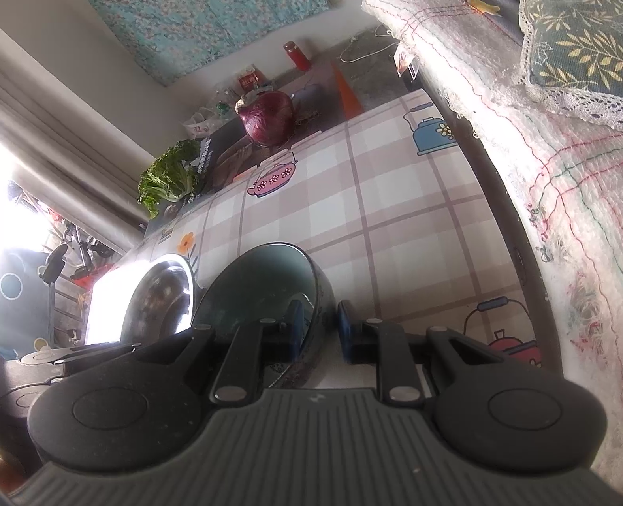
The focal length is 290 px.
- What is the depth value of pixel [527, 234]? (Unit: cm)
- Approx. 15.8 cm
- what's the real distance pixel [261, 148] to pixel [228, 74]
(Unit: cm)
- Approx. 156.5 cm
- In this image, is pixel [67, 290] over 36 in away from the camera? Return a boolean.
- True
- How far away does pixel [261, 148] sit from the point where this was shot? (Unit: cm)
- Approx. 50.5 cm
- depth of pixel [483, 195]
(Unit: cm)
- Approx. 20.0 cm
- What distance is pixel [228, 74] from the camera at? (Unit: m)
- Approx. 1.635 m
